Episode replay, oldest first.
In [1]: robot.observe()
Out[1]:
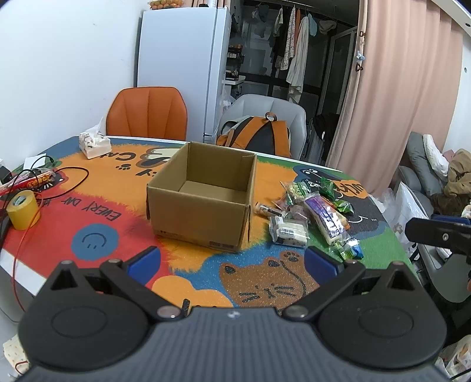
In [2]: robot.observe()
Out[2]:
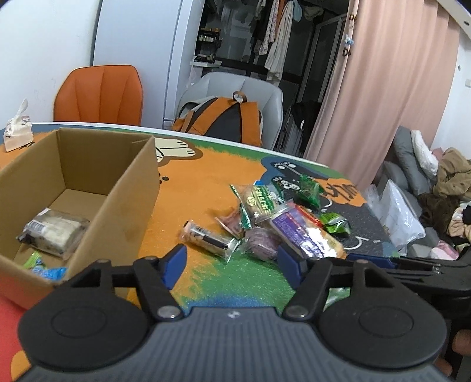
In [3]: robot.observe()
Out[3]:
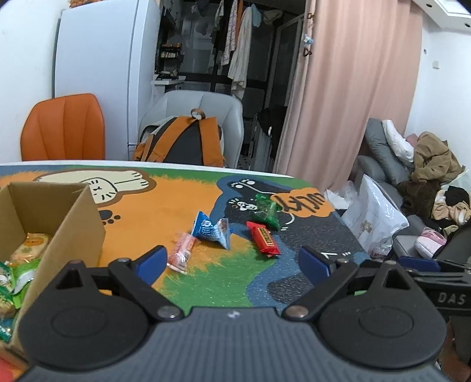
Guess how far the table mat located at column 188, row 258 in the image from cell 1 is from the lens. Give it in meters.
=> 0.329
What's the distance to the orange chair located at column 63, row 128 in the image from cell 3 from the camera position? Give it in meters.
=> 0.816
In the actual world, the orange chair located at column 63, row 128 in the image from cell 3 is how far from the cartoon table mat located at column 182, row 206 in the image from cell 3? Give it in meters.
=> 0.941
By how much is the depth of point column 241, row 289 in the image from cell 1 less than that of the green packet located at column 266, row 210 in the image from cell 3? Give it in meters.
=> 0.069
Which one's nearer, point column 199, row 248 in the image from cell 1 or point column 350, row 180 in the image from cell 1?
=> point column 199, row 248 in the image from cell 1
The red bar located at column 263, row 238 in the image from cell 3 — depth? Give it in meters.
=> 0.310
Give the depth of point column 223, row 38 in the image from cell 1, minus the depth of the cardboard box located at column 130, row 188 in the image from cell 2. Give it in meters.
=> 0.879
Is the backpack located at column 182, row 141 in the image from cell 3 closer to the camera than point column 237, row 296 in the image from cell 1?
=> no
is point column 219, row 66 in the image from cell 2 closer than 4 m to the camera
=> yes
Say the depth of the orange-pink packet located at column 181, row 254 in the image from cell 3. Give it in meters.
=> 0.261
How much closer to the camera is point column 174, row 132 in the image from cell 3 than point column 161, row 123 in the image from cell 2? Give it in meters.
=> 0.313
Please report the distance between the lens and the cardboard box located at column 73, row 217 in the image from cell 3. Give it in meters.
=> 0.171
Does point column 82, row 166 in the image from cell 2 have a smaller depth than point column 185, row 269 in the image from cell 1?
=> yes
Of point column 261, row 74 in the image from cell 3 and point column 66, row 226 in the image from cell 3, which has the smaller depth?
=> point column 66, row 226 in the image from cell 3
